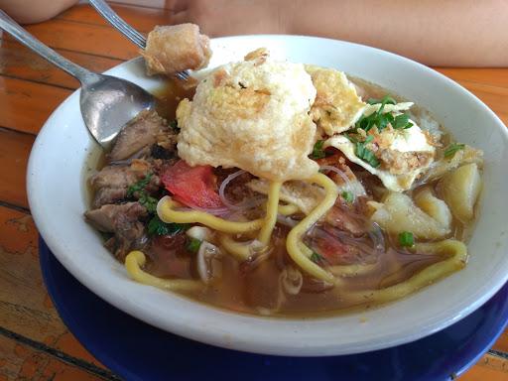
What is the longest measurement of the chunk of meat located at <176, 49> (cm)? 4
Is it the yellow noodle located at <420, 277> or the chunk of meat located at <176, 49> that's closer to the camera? yellow noodle
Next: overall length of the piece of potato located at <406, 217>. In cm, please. 4
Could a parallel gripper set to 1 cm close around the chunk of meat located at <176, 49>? no
